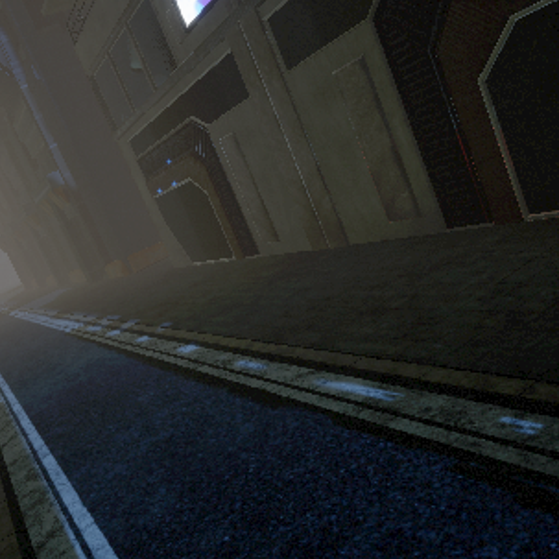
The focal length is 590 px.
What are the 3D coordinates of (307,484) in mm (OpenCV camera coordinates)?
(234, 1909, 5488)

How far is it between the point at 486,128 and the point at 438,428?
6765 millimetres

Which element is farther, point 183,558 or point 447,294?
point 447,294

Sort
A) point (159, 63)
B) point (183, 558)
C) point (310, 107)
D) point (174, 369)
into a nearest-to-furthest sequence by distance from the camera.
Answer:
point (183, 558) → point (174, 369) → point (310, 107) → point (159, 63)

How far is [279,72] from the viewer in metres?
14.2

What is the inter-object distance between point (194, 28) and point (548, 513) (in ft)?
50.9

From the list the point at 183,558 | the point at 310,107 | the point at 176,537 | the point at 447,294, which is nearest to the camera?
the point at 183,558

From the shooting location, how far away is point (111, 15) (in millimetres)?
20094

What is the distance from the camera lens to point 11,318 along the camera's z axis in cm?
3799

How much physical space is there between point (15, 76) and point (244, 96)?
21.5 meters

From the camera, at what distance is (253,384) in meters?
8.50

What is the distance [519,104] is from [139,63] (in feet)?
47.4

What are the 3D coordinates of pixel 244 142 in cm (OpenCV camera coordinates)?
(-108, -387, 1697)

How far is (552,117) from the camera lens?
9.77 m

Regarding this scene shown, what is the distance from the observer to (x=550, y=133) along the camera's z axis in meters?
9.91

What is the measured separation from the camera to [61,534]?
248 inches

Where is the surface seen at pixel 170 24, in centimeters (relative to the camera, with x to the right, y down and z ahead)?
(-325, -740, 1722)

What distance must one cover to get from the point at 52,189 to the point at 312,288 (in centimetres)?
2505

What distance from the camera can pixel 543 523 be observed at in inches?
159

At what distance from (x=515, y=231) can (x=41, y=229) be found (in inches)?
1607

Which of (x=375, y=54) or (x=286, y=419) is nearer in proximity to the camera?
(x=286, y=419)

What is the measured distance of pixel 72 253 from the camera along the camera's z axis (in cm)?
3964

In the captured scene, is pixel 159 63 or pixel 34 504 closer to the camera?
pixel 34 504
